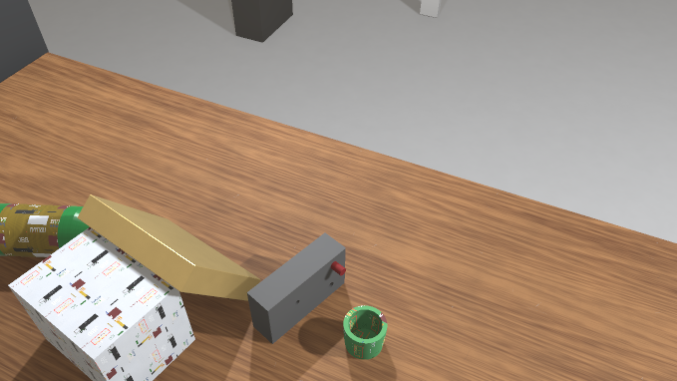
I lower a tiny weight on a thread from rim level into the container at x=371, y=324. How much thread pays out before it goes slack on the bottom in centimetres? About 3.3 centimeters
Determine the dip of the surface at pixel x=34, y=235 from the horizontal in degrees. About 51 deg
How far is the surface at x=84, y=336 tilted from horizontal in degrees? About 0 deg
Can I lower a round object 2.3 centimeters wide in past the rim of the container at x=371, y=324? Yes
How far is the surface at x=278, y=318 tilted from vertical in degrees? About 0 deg
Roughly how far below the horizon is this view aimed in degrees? About 44 deg
